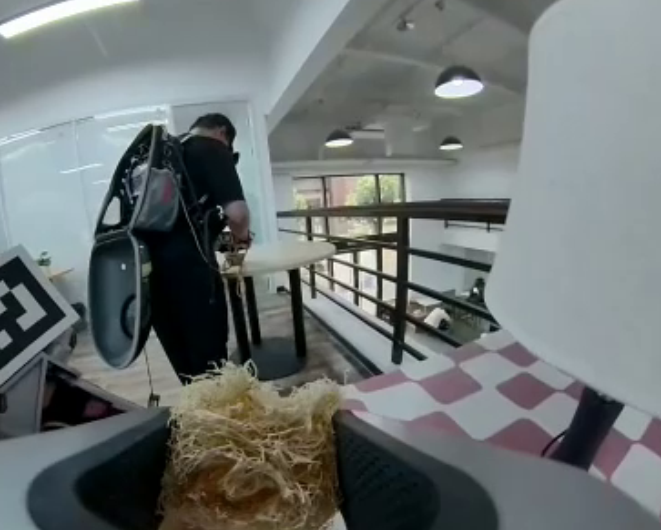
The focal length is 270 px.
Operator: Who's closer to the camera, point 44,82 or point 139,397? Reply in plain English.
Robot: Point 139,397 is closer.
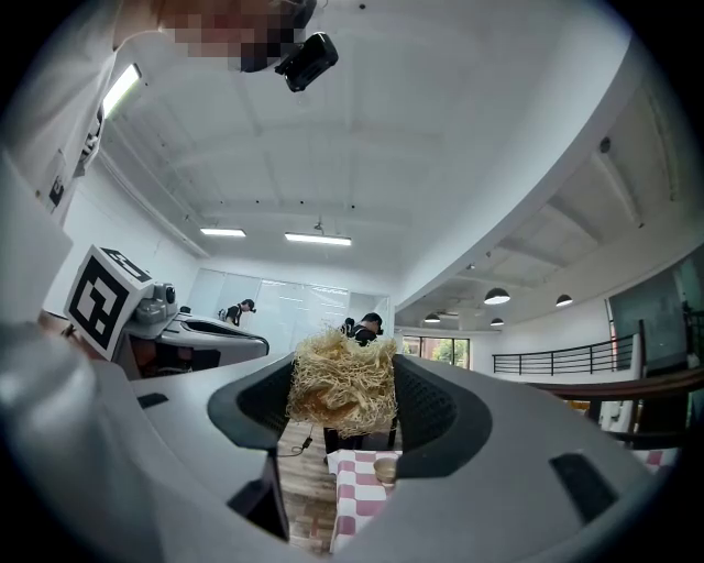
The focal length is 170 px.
Operator: Who's closer to the camera, point 209,174 or point 442,299? Reply in plain English.
Robot: Point 209,174 is closer.
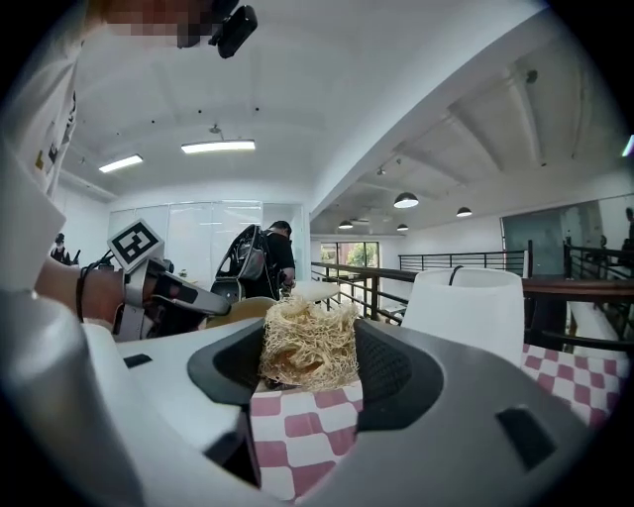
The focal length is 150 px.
Operator: Who's closer to the camera, point 273,166 or the bowl located at 238,311? Reply in plain English.
Robot: The bowl located at 238,311 is closer.
